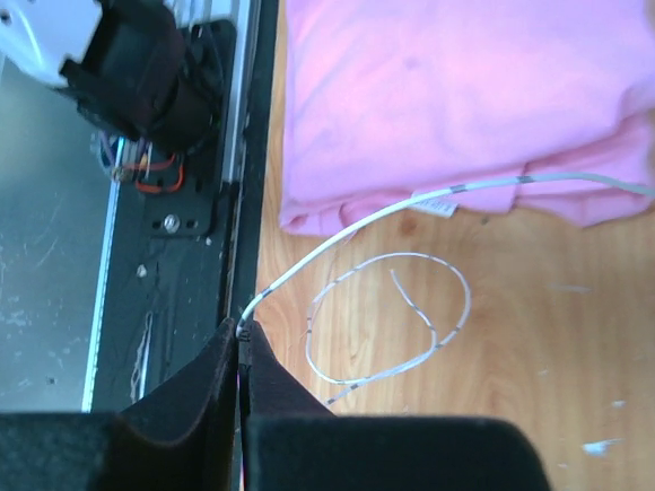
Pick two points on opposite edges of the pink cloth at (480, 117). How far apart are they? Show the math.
Actual size ≈ 23.1 cm
Opposite edges: (286, 117), (647, 117)
Apparent size = 647 − 286 = 361 px
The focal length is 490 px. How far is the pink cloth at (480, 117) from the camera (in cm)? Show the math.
Distance = focal length × actual size / apparent size = 490 × 23.1 / 361 = 31.4 cm
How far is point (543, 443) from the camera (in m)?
0.290
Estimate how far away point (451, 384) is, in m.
0.316
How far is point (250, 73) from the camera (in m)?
0.422
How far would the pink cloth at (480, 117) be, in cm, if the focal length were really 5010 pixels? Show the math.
Distance = focal length × actual size / apparent size = 5010 × 23.1 / 361 = 320.6 cm
